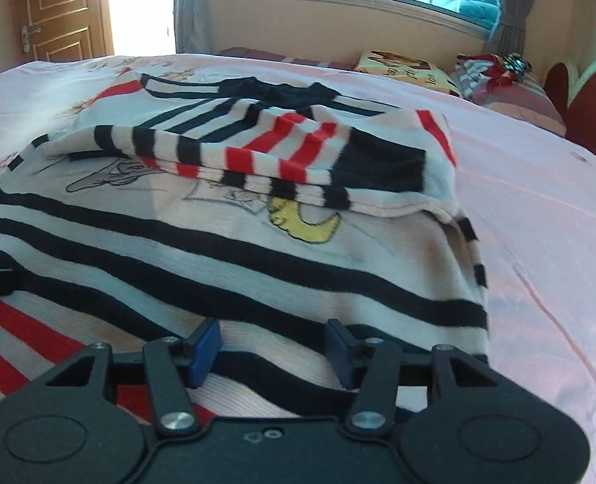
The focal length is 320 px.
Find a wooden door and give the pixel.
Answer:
[57,9]

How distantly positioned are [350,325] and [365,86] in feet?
1.382

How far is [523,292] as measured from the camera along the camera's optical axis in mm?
191

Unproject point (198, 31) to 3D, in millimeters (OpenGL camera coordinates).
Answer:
(-600, 1337, -1653)

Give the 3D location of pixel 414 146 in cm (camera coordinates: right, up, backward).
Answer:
(11.0, 9.0, -28.1)

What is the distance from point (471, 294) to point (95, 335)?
217 mm

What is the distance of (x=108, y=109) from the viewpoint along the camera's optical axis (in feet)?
1.027

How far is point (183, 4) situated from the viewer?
1525mm

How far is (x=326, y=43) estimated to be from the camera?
1651mm

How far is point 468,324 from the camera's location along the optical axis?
0.163 m

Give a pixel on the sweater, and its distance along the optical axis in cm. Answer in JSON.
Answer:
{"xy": [239, 261], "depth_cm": 18.8}

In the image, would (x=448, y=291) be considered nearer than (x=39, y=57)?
Yes

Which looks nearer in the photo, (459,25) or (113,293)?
(113,293)

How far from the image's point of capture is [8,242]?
17.6cm

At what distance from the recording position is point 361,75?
1.623ft

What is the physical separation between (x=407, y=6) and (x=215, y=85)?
1704 millimetres

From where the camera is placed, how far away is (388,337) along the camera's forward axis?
0.515 ft

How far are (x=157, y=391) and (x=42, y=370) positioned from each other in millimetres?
119

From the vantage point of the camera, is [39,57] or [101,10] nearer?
[39,57]
